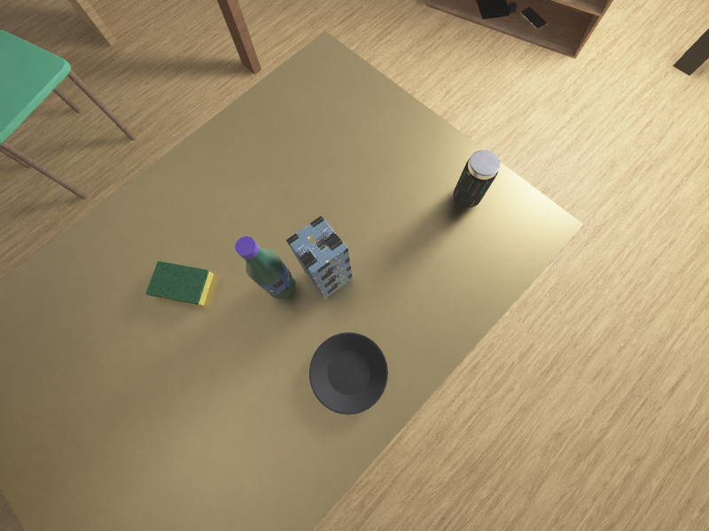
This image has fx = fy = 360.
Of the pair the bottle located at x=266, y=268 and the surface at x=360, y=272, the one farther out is the surface at x=360, y=272.
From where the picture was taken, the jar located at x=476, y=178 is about 26.7 inches away.
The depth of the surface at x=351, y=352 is 27.5 inches.
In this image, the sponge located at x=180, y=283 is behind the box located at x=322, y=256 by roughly 6.2 inches.
